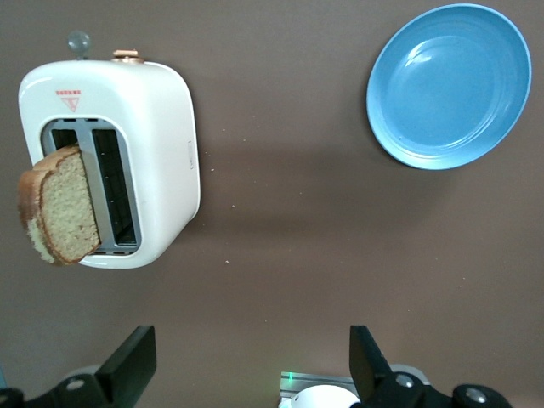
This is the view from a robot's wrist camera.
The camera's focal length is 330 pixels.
Along the camera's viewing axis, the point at column 400, row 284 is 0.550 meters out.
In the comparison between the point at column 167, row 361 and the point at column 471, row 312, the closer to the camera is the point at column 471, row 312.
Between the point at column 348, row 282 and the point at column 502, row 151, the object deeper in the scene is the point at column 348, row 282.
The point at column 348, row 282 lies at a distance from the point at column 400, row 284 of about 0.088 meters.
The distance between the lens and the point at column 203, row 212 is 0.522 meters.
distance from the point at column 167, row 361 to the point at column 246, row 306 is roughly 0.217 meters
From where the picture was taken, the point at column 246, row 306 is about 0.586 meters away.
The direct distance between the point at column 203, row 212 and the point at column 471, row 312 works out to 0.484 meters.
